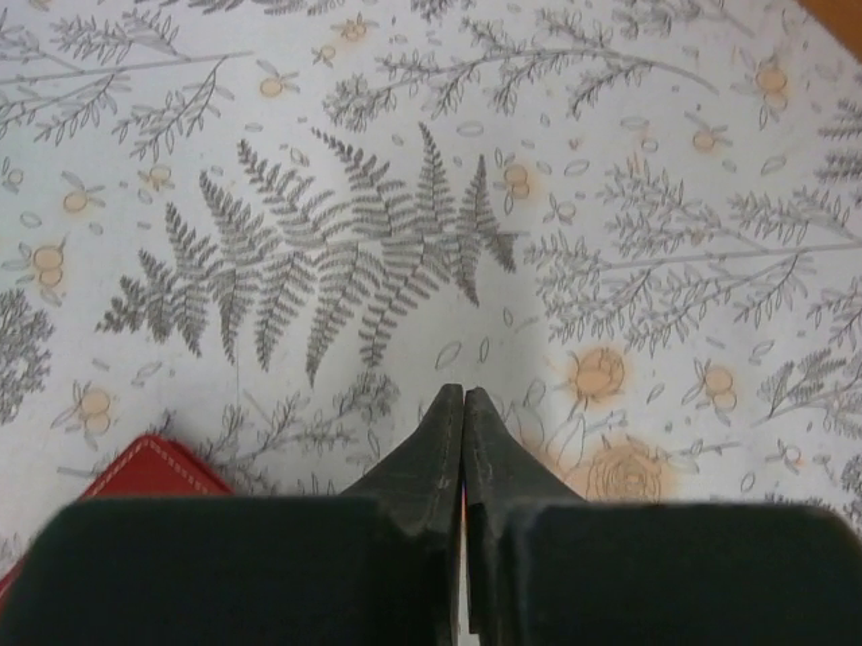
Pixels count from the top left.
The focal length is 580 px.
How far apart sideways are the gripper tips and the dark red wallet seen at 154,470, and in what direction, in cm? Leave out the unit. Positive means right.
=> -9.9
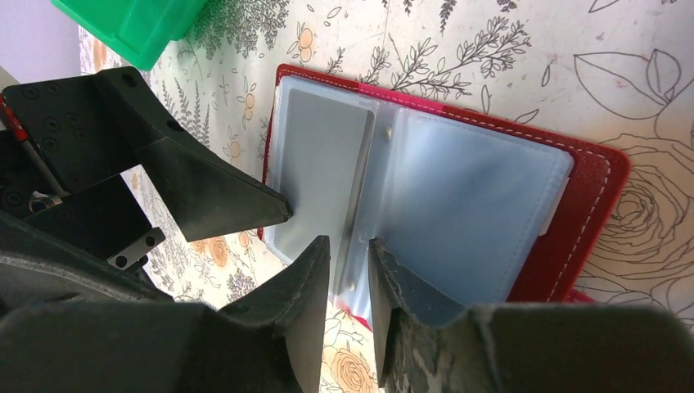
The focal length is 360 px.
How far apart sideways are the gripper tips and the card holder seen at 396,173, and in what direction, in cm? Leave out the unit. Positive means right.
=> +1.8
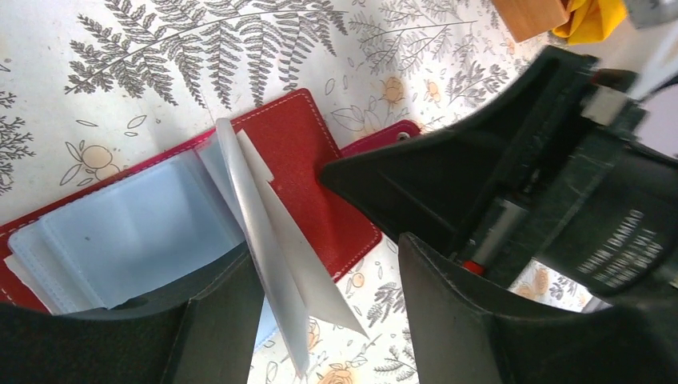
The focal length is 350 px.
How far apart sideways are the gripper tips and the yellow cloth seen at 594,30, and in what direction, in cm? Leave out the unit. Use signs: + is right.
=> +28.7
